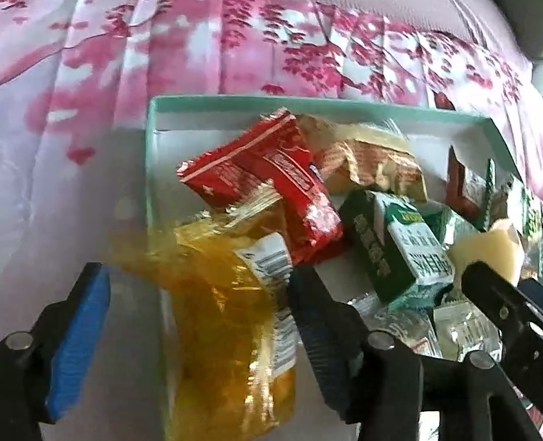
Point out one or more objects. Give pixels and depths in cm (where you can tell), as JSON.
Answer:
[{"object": "red packet", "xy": [270, 184]}, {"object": "shallow teal box", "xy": [151, 178], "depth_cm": 17.1}, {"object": "yellow see-through packet", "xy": [228, 321]}]

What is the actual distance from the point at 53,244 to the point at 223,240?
0.10m

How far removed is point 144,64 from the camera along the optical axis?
22.4 centimetres

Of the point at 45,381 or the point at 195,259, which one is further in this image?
the point at 195,259

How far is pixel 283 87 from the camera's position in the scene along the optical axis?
249 mm

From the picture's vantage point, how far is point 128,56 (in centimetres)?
22.4

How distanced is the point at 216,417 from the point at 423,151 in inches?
9.33

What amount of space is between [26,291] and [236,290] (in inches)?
4.61

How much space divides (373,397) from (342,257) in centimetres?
13.3

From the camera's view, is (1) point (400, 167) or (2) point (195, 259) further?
(1) point (400, 167)

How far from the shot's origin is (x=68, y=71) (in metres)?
0.20

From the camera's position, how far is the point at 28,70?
195 millimetres

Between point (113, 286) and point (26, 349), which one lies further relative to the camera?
point (113, 286)

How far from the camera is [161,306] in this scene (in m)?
0.17

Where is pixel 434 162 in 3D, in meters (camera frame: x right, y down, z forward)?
(0.131, -0.041, 0.268)

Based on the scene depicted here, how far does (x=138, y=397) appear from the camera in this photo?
0.15 meters

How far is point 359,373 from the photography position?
0.254 ft

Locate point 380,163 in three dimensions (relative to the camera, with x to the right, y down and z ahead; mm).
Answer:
(64, -31, 205)
